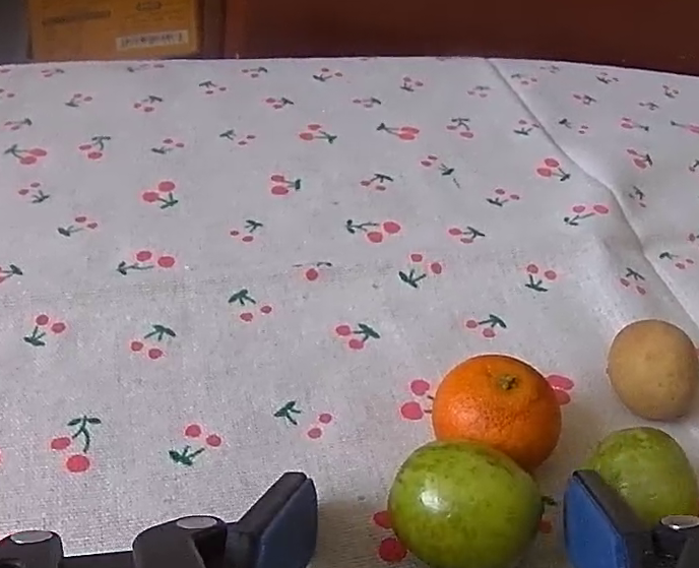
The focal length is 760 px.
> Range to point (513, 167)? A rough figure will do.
approximately 31 cm
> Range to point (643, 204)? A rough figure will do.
approximately 29 cm
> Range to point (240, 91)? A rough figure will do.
approximately 34 cm
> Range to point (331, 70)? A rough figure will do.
approximately 36 cm
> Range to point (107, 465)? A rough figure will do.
approximately 17 cm
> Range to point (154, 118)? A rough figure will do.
approximately 32 cm
